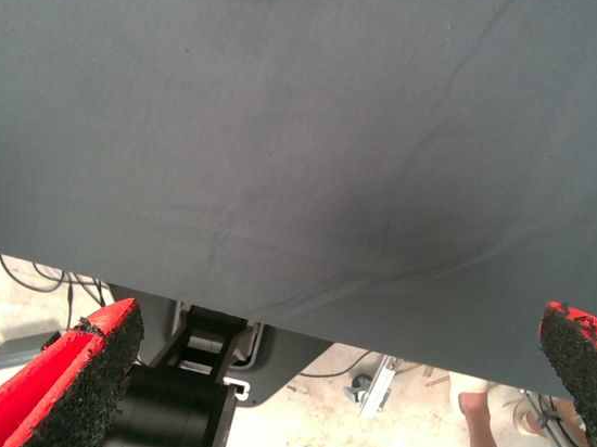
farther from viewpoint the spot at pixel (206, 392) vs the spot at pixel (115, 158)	The spot at pixel (206, 392)
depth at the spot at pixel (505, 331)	12.1 inches
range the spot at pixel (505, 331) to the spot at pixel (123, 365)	11.6 inches
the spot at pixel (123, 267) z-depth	12.1 inches
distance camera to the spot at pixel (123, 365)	3.5 inches
